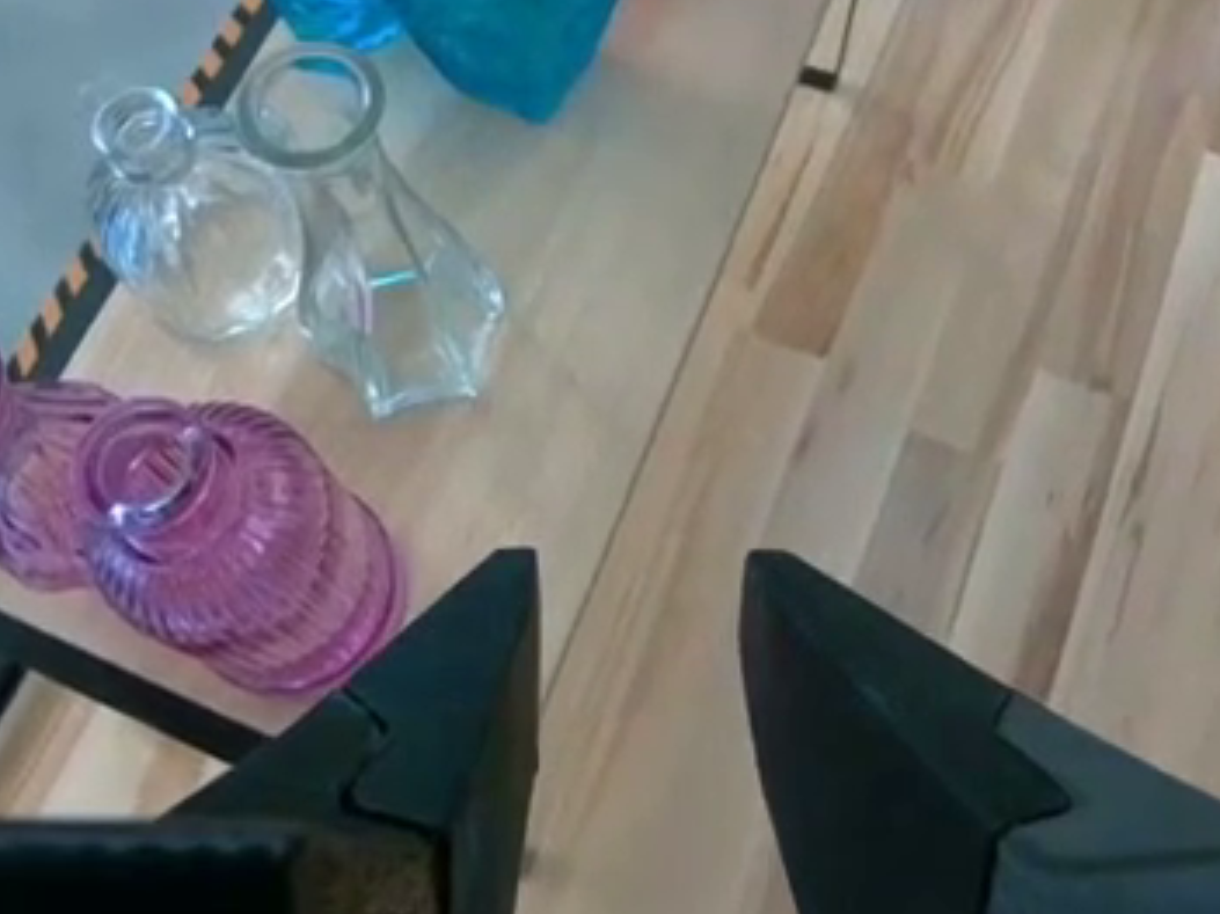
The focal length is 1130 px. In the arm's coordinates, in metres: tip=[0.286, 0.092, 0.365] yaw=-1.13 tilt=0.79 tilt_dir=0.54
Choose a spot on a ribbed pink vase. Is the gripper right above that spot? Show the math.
Ribbed pink vase: pixel (241, 550)
Spot straight below the gripper: (683, 851)
Error right in the picture ≈ -0.095 m
Error up in the picture ≈ 0.049 m
Picture right, in the arm's axes = (cos(yaw), sin(yaw)) = (cos(-1.13), sin(-1.13)) = (0.427, -0.904)
Picture up, in the arm's axes = (-sin(yaw), cos(yaw)) = (0.904, 0.427)
Move = error right · picture right + error up · picture up = -0.095 · (0.427, -0.904) + 0.049 · (0.904, 0.427) = (0.004, 0.107) m
Goal = tip + move = (0.286, 0.092) + (0.004, 0.107) = (0.290, 0.199) m
Length of the move = √(0.004² + 0.107²) = 0.107 m
Lined up (within 0.02 m)? 0.107 ≥ 0.02, so no
